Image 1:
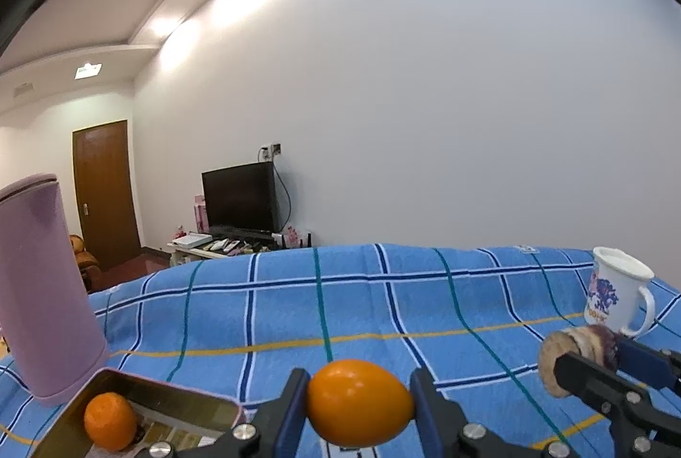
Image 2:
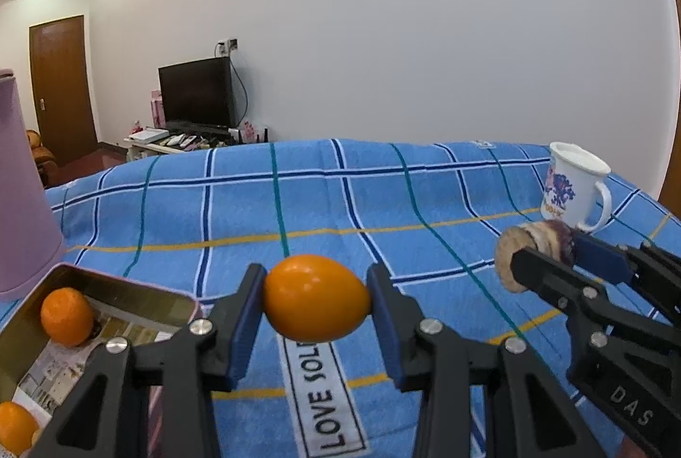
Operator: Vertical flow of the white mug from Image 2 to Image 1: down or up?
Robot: down
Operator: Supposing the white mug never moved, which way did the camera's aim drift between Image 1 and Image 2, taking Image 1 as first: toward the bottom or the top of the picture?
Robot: the bottom
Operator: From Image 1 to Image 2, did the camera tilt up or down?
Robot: down
